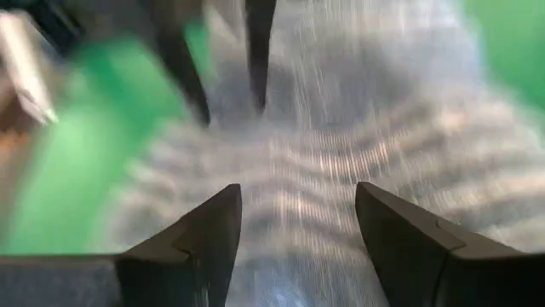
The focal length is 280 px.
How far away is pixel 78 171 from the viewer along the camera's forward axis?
230 mm

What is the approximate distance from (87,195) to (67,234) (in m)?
0.031

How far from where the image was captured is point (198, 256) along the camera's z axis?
0.062 m

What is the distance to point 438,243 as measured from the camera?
63mm

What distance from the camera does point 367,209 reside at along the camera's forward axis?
0.096 m

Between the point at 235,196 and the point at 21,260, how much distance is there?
0.204 ft

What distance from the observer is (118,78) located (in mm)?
289

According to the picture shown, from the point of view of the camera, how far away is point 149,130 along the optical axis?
240 millimetres

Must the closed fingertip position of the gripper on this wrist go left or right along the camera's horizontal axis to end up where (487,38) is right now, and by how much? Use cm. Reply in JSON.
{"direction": "right", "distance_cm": 17.7}

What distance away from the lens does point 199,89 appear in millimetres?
156

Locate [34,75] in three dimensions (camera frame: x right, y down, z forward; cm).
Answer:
(-23.4, -7.7, 26.8)

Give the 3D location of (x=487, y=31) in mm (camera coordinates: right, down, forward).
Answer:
(192, -110, 244)

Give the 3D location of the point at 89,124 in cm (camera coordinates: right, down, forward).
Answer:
(-17.4, -2.8, 26.0)

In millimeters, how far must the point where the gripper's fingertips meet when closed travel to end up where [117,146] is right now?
196

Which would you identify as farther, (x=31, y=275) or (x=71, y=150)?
(x=71, y=150)

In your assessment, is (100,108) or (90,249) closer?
(90,249)

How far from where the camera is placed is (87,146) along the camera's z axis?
0.805 feet

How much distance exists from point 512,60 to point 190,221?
0.277m

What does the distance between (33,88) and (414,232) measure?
344 millimetres

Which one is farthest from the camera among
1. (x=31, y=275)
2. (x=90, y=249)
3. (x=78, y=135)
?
(x=78, y=135)

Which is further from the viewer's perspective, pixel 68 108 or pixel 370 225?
pixel 68 108

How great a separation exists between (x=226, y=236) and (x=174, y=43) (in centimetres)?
10.1

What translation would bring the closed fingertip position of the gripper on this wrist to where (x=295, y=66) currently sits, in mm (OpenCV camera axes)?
(5, -78, 78)

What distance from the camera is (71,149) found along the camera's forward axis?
247 millimetres

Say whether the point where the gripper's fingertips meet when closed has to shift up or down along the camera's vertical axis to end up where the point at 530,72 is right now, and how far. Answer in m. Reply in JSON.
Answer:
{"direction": "up", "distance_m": 0.081}

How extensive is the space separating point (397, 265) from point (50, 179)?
269 mm

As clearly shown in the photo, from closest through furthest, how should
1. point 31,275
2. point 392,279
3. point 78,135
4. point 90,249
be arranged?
1. point 31,275
2. point 392,279
3. point 90,249
4. point 78,135
